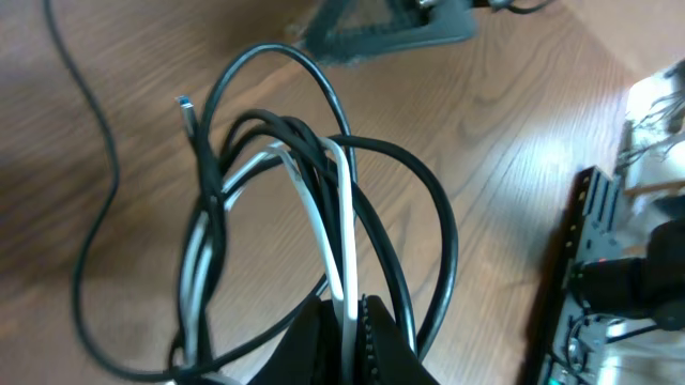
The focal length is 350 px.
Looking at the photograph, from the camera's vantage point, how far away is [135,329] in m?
0.249

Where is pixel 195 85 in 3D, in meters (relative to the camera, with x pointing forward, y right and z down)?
(0.328, -0.142, -0.102)

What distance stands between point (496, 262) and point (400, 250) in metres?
0.129

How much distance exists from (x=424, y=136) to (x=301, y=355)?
0.387 metres

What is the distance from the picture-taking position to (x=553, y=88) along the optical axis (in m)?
0.579

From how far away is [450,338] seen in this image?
347 millimetres

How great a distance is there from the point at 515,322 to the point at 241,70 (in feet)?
1.321

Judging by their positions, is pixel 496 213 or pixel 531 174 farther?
pixel 531 174

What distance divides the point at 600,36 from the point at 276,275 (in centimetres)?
81.0

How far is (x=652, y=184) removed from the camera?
2214 mm

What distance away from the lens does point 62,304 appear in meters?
0.237

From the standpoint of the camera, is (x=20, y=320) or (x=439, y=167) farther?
(x=439, y=167)

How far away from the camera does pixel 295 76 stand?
1.236 ft

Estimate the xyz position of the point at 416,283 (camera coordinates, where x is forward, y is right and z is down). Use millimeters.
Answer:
(353, 73, 92)

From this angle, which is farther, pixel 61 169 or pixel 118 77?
pixel 118 77

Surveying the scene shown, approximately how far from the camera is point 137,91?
304 mm

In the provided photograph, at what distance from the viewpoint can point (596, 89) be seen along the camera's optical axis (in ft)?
2.095

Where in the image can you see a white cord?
[315,216]
